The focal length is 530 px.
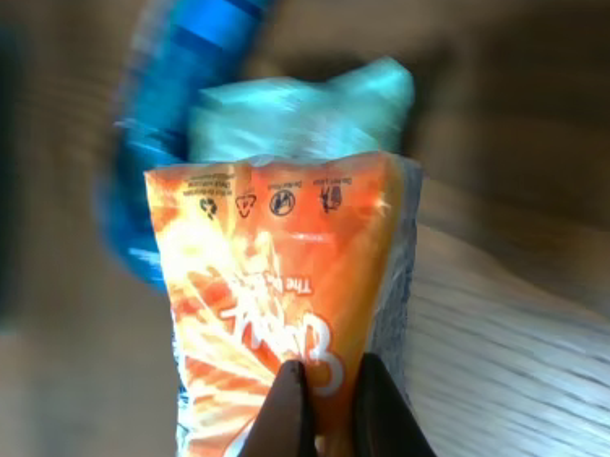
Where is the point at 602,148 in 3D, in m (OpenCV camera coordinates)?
(0.074, -0.020, 0.127)

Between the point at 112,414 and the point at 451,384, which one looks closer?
the point at 451,384

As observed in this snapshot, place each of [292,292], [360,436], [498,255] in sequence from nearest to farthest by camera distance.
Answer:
[360,436] < [292,292] < [498,255]

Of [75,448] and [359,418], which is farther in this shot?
[75,448]

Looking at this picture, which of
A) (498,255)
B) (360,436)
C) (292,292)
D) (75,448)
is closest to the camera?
(360,436)

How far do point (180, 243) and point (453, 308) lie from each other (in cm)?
9.0

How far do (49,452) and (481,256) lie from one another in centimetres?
49.3

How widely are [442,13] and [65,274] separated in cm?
38.1

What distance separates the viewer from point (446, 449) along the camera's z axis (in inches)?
6.59

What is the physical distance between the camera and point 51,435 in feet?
1.617

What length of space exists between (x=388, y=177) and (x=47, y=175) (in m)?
0.436

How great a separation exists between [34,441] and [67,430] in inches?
4.64

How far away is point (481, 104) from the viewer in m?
0.151

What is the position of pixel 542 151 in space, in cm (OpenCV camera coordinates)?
(6.4, -2.1, 13.8)

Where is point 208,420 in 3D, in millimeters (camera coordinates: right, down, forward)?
(-21, 42, 118)

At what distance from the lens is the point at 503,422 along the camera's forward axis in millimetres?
152

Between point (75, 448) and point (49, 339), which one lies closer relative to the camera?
point (75, 448)

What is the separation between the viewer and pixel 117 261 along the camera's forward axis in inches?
13.93

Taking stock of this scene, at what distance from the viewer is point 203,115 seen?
21.3 centimetres

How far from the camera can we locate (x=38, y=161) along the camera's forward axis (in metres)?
0.482

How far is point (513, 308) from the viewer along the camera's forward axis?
0.483ft

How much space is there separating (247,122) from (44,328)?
1.290ft

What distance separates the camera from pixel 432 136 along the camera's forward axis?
16.4 cm
